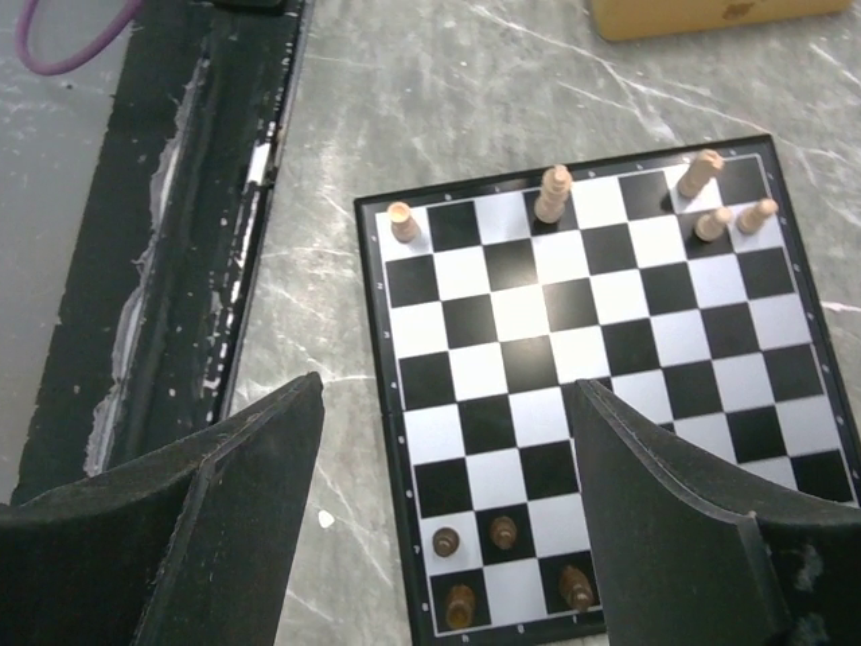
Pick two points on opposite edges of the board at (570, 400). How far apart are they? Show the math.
Real size ≈ 27.7 cm
Edge pixels: (385, 431), (833, 358)
Size in the image = √((833 − 385)² + (431 − 358)²) = 454 px
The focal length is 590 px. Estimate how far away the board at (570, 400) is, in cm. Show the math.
Distance from the camera = focal length × real size ÷ size in the image = 590 × 27.7 ÷ 454 = 36.0 cm
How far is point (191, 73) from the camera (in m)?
0.416
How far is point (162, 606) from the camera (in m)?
0.073
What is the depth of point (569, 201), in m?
0.378
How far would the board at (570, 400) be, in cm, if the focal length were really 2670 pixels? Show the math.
Distance from the camera = focal length × real size ÷ size in the image = 2670 × 27.7 ÷ 454 = 162.9 cm
